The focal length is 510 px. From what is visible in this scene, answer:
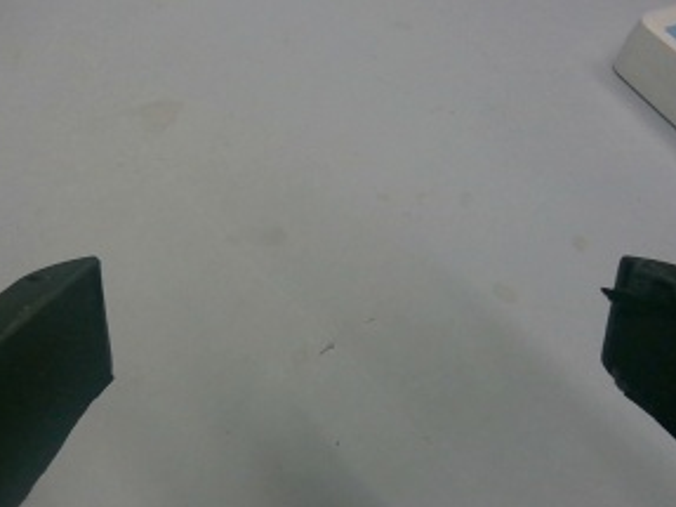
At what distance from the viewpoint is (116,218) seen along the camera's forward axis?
0.653ft

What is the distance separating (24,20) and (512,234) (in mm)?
275

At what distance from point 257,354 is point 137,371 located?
40mm

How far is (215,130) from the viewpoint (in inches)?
9.04

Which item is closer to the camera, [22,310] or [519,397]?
[22,310]

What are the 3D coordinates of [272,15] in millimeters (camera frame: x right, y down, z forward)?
(-37, -134, 282)

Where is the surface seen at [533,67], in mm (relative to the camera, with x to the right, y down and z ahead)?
(102, -98, 272)

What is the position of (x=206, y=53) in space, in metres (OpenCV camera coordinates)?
(-0.069, -0.104, 0.260)

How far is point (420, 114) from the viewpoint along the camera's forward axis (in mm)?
246

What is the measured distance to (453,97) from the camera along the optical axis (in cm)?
25.4

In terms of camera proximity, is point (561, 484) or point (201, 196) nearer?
point (561, 484)

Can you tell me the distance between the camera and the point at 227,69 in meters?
0.254

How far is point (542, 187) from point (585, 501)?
4.89 inches

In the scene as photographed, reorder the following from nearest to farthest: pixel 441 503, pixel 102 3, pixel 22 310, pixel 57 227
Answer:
pixel 22 310 < pixel 441 503 < pixel 57 227 < pixel 102 3

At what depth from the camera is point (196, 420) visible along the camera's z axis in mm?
160

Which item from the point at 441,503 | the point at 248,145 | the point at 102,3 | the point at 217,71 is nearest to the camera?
the point at 441,503

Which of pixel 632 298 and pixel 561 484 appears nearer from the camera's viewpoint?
pixel 632 298

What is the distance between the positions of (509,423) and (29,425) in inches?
5.66

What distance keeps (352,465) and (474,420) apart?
0.140 feet

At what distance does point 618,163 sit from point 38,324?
0.244 meters

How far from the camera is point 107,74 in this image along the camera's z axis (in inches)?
9.66

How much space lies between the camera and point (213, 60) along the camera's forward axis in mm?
257

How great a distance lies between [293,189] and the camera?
0.704 ft
